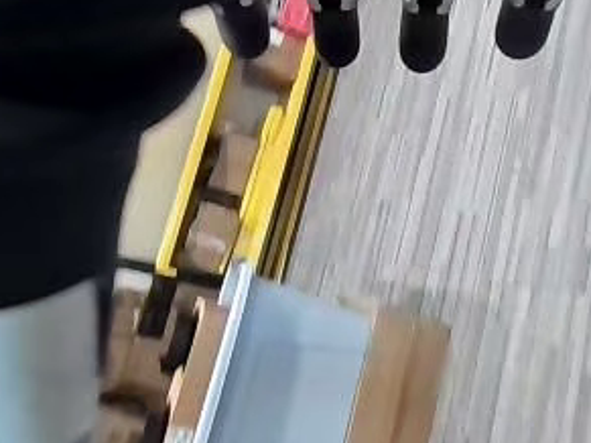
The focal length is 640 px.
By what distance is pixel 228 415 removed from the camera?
1299mm

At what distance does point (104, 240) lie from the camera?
0.10 metres

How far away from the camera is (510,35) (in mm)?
172

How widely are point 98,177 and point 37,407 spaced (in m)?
0.08

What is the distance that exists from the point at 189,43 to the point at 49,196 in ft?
0.09

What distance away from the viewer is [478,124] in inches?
62.02

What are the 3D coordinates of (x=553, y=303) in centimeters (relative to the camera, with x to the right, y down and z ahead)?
(46.5, 14.7, 113.3)

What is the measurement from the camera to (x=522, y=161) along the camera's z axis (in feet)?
4.34

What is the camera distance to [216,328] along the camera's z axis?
4.307 ft

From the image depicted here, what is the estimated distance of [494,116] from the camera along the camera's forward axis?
149.2 cm

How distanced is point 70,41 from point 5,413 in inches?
3.45

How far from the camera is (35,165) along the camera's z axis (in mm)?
79

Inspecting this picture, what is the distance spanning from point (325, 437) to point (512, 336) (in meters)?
0.44

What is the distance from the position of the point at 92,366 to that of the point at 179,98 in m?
0.09

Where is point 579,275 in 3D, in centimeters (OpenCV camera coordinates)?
(48.7, 9.2, 107.1)

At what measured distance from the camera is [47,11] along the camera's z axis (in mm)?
66

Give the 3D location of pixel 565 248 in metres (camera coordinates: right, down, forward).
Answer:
(0.488, 0.049, 1.125)

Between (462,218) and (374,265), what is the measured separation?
60.2 cm
